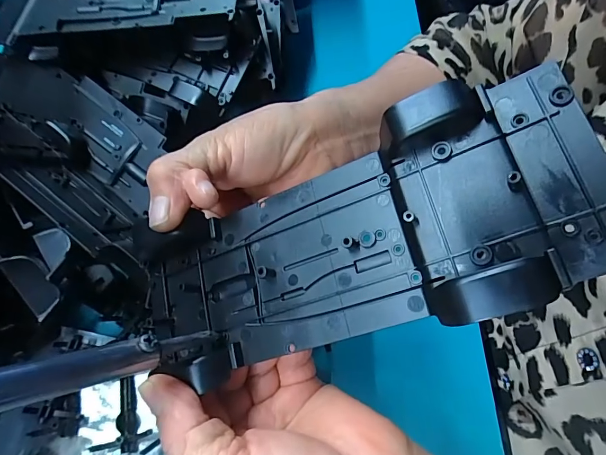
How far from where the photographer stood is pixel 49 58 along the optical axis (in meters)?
0.319

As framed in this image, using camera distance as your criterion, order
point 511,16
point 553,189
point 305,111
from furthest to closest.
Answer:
point 511,16, point 305,111, point 553,189

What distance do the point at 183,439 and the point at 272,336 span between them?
0.048 m

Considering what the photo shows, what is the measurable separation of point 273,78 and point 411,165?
0.221 metres

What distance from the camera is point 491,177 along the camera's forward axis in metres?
0.134

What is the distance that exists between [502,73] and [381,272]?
8.82 inches

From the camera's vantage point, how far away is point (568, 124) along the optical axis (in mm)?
126

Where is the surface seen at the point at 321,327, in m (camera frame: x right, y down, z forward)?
(0.007, 0.040, 0.157)

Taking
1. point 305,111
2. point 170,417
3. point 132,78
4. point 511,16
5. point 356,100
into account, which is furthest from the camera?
point 132,78

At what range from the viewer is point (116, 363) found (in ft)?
0.442

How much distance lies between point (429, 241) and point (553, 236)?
0.126 feet

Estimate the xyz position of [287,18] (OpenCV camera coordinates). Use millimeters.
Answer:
(-14, -198, 375)

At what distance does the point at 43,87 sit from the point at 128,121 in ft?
0.264

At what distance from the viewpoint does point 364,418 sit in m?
0.165

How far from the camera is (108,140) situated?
30.7 centimetres

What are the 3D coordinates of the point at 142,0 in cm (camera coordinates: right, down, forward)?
(-12.4, -17.6, 31.1)

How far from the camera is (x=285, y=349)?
0.163 meters

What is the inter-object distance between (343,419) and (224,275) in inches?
3.18

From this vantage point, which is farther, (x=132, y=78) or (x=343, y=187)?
(x=132, y=78)

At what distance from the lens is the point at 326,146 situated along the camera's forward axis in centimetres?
21.2

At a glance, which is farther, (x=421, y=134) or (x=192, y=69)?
(x=192, y=69)

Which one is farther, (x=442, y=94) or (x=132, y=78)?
(x=132, y=78)

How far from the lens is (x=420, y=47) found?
290 millimetres
